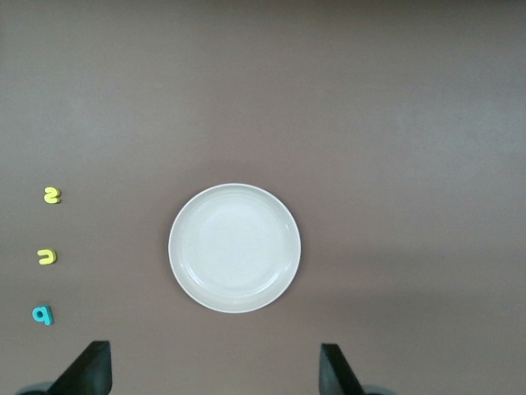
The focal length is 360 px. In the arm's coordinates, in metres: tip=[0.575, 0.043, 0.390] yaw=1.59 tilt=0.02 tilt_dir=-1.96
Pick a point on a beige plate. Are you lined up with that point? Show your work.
Beige plate: at (235, 249)
Where the gripper would land: (236, 233)
Error right in the picture ≈ -0.002 m
Error up in the picture ≈ -0.025 m
Picture right, in the arm's axes = (cos(yaw), sin(yaw)) = (cos(1.59), sin(1.59)) = (-0.019, 1.000)
Picture up, in the arm's axes = (-sin(yaw), cos(yaw)) = (-1.000, -0.019)
Move = error right × picture right + error up × picture up = -0.002 × (-0.019, 1.000) + (-0.025) × (-1.000, -0.019) = (0.025, -0.002) m
New position = tip + move = (0.575, 0.043) + (0.025, -0.002) = (0.600, 0.041) m
Distance to move = √(0.025² + (-0.002)²) = 0.025 m
Lined up (within 0.02 m)? 0.025 ≥ 0.02, so no
